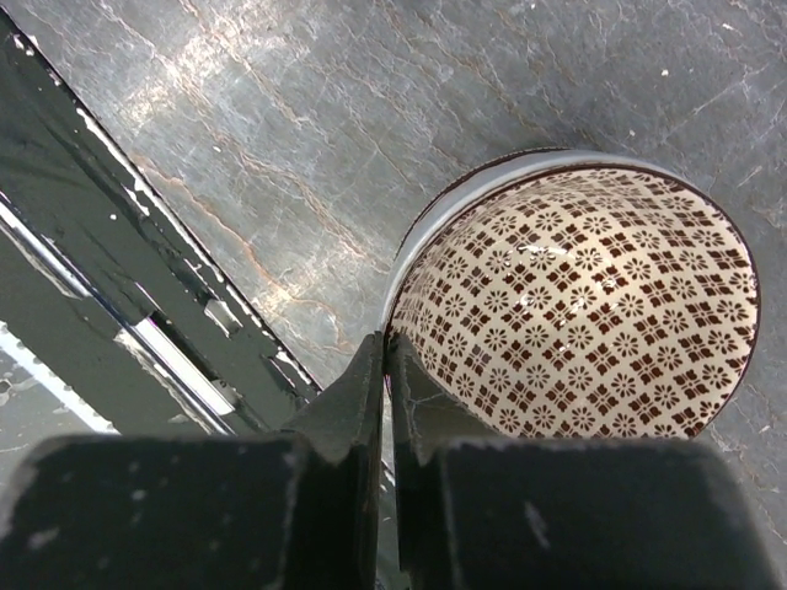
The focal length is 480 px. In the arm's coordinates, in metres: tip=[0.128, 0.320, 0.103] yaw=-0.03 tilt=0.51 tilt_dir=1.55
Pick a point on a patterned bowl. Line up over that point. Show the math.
Patterned bowl: at (578, 298)
Spot straight below the gripper: (389, 261)
Error right in the image ≈ 0.077 m
Error up in the image ≈ -0.001 m
Image right, in the arm's axes = (cos(yaw), sin(yaw)) = (cos(-0.03), sin(-0.03)) = (1.000, -0.030)
Image up, in the arm's axes = (-sin(yaw), cos(yaw)) = (0.030, 1.000)
Move = error right × image right + error up × image up = 0.077 × (1.000, -0.030) + (-0.001) × (0.030, 1.000) = (0.077, -0.003) m
New position = tip + move = (0.128, 0.320) + (0.077, -0.003) = (0.205, 0.317) m
Distance to move = √(0.077² + (-0.003)²) = 0.077 m
Lined up before moving (within 0.02 m)? 0.077 ≥ 0.02, so no
